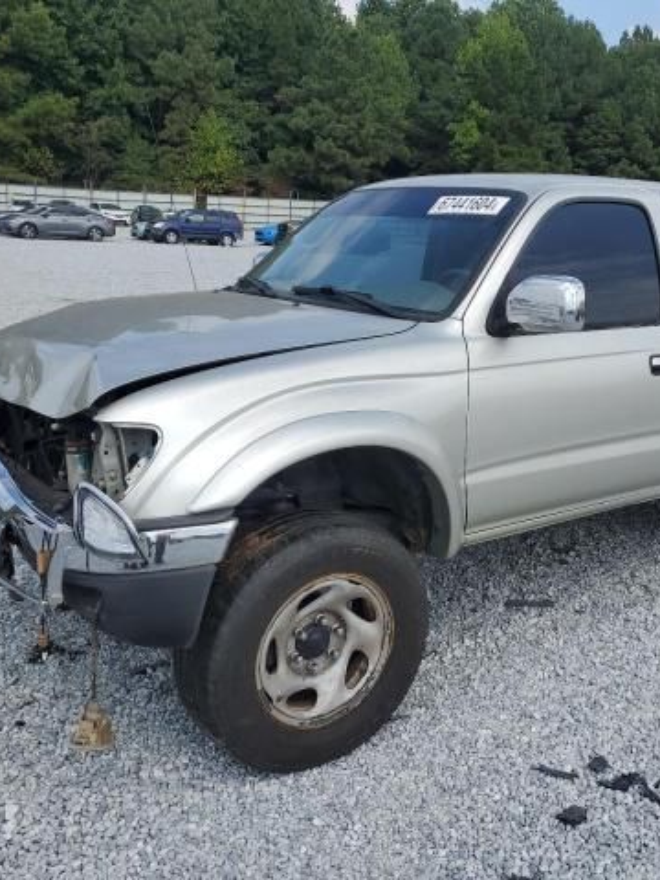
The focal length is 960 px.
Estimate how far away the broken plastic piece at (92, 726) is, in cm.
299.6
